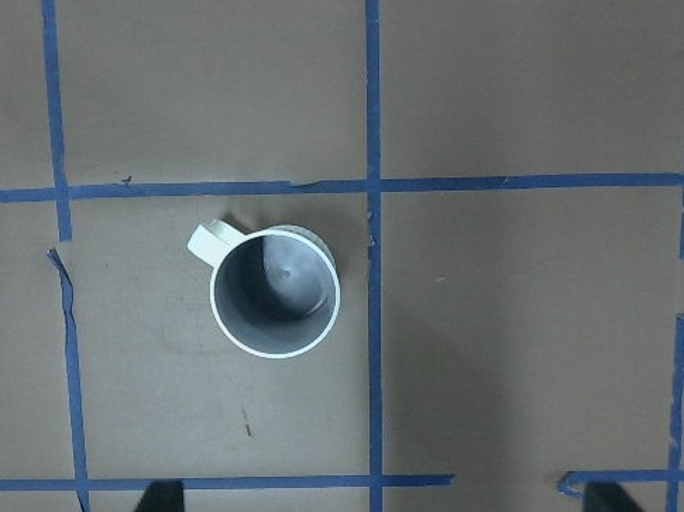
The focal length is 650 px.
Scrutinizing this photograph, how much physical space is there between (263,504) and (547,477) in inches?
9.18

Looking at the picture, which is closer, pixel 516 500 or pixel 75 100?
pixel 75 100

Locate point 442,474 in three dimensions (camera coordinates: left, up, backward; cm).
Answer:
(-8.1, -17.8, -53.1)

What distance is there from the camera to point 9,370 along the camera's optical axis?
517 mm

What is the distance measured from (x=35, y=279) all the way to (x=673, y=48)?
0.518 m

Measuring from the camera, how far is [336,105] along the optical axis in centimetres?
49.4

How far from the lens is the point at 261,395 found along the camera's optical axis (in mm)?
522

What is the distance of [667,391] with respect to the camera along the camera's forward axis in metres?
0.523

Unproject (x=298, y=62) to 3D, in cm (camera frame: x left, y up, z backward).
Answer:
(3.3, 14.5, -48.9)

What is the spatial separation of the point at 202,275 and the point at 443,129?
8.58 inches

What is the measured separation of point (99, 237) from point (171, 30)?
0.167m

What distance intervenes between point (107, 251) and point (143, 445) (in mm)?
160

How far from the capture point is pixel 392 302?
513 mm

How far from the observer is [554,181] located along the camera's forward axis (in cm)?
50.2

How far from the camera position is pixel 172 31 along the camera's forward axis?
48.6 centimetres

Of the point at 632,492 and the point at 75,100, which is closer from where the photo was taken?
the point at 75,100

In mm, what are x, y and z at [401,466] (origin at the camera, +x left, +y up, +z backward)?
(-48, -171, -530)

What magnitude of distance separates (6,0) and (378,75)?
28.3cm

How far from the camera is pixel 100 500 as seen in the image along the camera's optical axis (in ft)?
1.746

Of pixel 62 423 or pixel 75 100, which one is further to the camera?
pixel 62 423

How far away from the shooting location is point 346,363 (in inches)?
20.45
